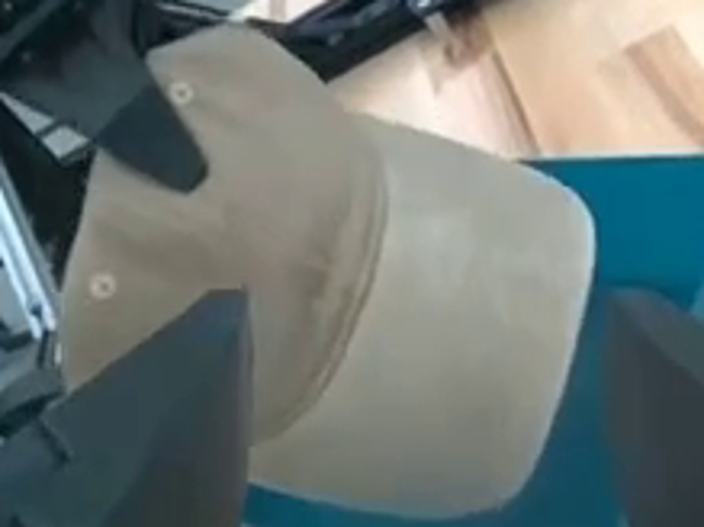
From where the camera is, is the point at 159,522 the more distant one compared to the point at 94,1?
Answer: No
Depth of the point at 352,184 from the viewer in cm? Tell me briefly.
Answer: It's roughly 34.5 centimetres from the lens.
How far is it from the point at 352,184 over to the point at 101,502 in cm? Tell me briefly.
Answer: Roughly 28.5 centimetres.
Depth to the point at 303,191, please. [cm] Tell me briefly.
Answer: I'd estimate 34.4 centimetres.
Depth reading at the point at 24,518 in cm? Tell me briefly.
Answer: It's 6.2 centimetres away.
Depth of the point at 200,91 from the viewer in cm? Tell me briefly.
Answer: I'd say 35.3 centimetres.
